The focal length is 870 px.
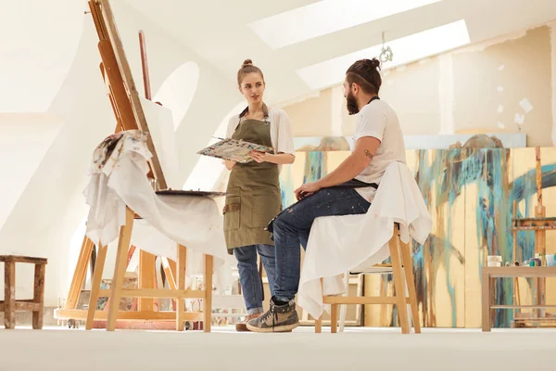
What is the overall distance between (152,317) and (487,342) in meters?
2.74

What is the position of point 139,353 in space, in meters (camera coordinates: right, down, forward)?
(-0.29, 0.35, 1.82)

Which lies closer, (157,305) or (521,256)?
(157,305)

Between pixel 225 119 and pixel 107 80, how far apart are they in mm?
3955

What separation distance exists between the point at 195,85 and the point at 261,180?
335cm

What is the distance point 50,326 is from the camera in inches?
264

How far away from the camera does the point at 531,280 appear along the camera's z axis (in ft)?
28.7

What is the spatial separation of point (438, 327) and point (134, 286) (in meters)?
3.59

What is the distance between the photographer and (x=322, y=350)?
199 centimetres

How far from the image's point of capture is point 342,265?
380 centimetres

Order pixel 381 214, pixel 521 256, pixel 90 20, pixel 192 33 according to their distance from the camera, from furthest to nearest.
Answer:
pixel 521 256, pixel 192 33, pixel 90 20, pixel 381 214

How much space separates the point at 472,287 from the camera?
8789mm

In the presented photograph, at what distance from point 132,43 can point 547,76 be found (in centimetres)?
517

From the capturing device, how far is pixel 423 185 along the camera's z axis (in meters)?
9.09

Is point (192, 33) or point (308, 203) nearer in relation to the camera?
point (308, 203)

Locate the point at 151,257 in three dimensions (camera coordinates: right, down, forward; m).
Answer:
(-0.72, 0.41, 4.96)

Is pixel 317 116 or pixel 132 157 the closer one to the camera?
pixel 132 157

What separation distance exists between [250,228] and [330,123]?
542 centimetres

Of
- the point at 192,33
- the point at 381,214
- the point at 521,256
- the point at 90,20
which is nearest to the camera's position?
the point at 381,214

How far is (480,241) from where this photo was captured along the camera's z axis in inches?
349

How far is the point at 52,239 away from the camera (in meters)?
6.71

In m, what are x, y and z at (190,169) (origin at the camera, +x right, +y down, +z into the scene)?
(-0.83, -0.15, 8.17)

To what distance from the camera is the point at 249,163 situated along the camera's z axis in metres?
4.48
